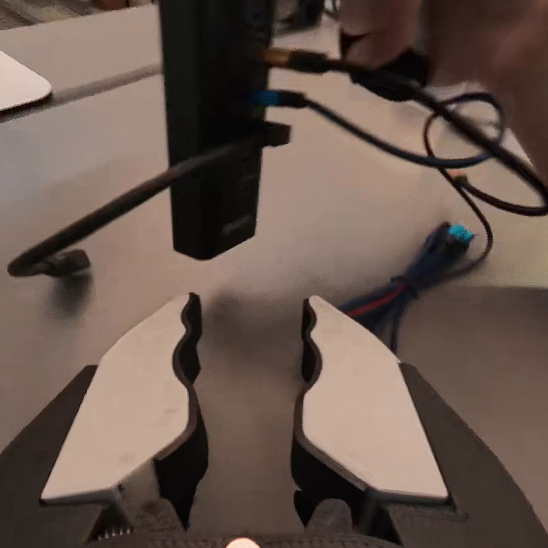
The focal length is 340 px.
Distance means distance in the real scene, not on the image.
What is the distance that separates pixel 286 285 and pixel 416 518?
6.99 inches

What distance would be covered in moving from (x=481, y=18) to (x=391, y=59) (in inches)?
1.66

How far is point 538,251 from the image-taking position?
29.9 cm

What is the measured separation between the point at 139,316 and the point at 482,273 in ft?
0.81

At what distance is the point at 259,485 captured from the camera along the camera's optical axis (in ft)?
0.47

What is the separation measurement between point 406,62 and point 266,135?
9.9cm

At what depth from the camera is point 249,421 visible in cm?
16.2

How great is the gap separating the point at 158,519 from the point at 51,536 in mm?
17

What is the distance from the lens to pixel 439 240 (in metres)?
0.28

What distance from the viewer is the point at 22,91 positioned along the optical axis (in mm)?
327

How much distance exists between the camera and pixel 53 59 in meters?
0.39

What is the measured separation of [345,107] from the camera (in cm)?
42.3

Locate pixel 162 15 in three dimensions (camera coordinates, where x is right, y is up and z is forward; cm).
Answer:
(-3.9, 8.6, 12.9)

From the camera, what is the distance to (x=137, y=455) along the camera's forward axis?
0.204ft

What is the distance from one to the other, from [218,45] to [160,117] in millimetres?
242

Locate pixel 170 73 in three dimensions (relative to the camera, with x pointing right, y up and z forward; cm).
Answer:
(-3.9, 7.1, 13.5)

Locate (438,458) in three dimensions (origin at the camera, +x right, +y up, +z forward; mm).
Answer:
(33, -37, 66)

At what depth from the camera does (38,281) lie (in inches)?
7.74
